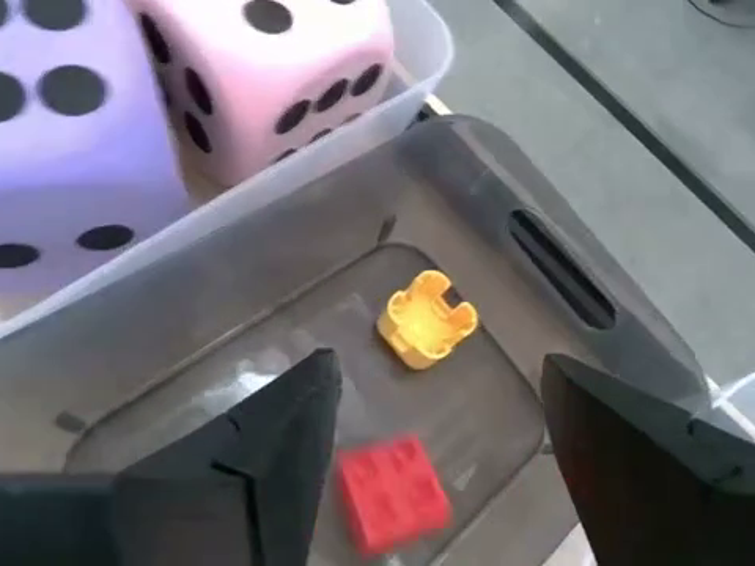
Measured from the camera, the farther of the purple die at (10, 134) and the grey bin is the grey bin.
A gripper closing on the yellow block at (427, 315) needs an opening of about 3.1cm.
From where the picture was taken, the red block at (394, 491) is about 18.2cm away.
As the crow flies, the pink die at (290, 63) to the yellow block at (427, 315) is 11.1cm.
